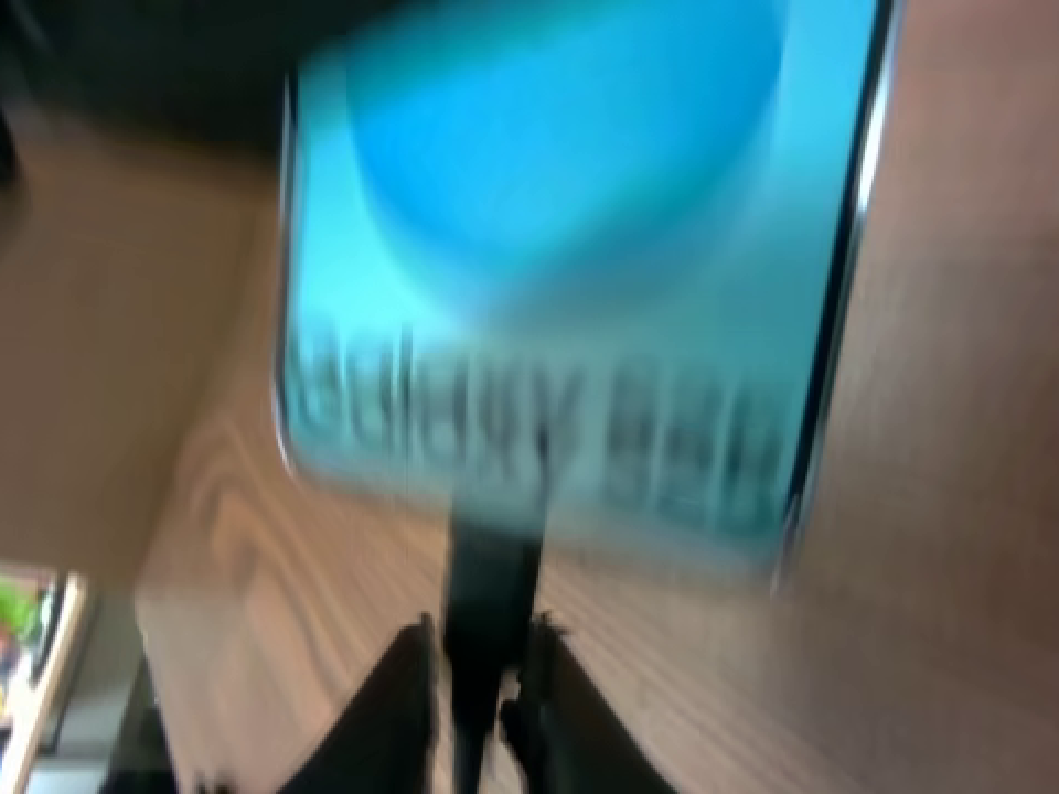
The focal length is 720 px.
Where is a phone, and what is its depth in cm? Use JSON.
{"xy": [579, 166], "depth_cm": 7.9}
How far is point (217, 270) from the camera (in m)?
0.682
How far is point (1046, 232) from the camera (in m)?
0.151
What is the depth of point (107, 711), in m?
1.856
